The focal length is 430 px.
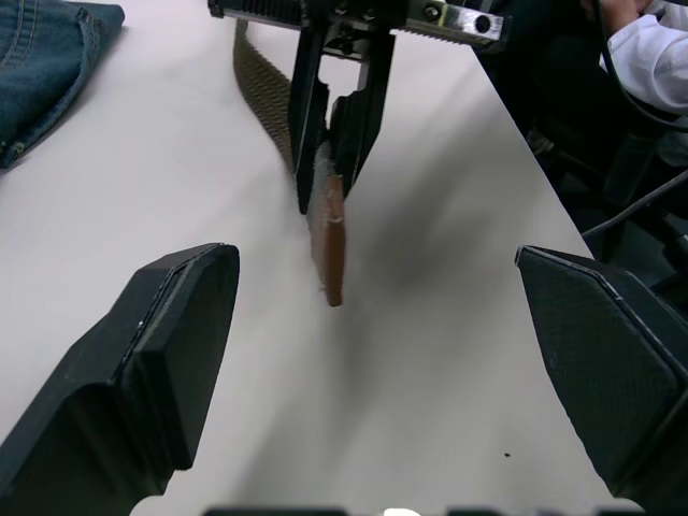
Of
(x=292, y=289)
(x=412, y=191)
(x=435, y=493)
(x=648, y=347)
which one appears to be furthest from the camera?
(x=412, y=191)

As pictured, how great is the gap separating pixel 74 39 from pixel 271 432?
293 millimetres

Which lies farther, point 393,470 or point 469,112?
point 469,112

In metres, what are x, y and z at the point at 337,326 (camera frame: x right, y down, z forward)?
(-0.001, 0.025, 0.162)

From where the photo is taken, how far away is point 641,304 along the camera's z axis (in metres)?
0.067

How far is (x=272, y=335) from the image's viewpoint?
156mm

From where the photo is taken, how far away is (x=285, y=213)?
19.9 cm

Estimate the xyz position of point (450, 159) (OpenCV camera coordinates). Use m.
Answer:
(0.065, -0.059, 0.249)

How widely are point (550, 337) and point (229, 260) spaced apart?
0.230 feet

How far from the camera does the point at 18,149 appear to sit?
0.715ft

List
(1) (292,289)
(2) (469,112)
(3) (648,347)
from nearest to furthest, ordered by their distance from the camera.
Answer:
1. (3) (648,347)
2. (1) (292,289)
3. (2) (469,112)

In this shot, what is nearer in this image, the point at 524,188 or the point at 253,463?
the point at 253,463

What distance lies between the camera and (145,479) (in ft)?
0.213

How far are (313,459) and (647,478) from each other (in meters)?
0.091

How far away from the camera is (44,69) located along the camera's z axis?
245 mm

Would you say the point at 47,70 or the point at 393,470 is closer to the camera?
the point at 393,470

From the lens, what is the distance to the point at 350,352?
15.5 centimetres

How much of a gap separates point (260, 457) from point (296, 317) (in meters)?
0.051

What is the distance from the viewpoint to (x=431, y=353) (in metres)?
0.159

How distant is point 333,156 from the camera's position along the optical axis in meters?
0.169

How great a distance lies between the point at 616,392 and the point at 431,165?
0.624ft

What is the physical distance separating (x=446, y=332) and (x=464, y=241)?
0.055 meters

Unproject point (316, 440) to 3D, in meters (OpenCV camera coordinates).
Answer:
(-0.007, 0.056, 0.133)
